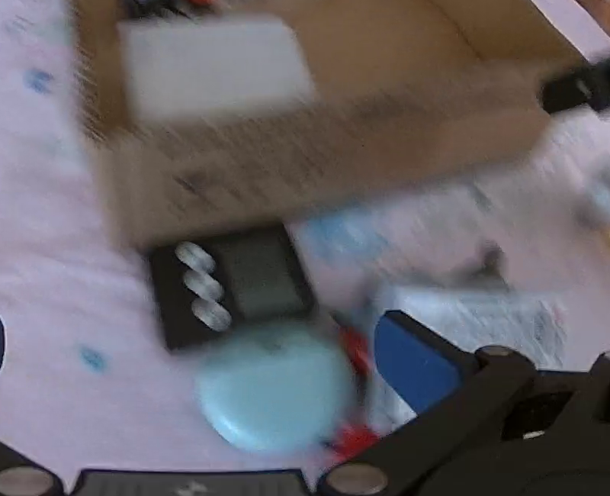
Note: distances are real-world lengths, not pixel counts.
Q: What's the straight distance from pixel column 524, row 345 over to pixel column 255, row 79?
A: It comes to 16.1 cm.
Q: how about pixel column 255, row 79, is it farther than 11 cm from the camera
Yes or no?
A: yes
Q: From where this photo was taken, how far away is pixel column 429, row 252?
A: Around 28.0 cm.
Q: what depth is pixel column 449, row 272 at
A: I'd estimate 27.5 cm.
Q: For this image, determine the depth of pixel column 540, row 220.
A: Pixel column 540, row 220 sits about 30.6 cm away.
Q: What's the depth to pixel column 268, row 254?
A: Roughly 25.4 cm from the viewpoint.
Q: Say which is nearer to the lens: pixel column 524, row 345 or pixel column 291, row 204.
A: Pixel column 524, row 345 is nearer the lens.
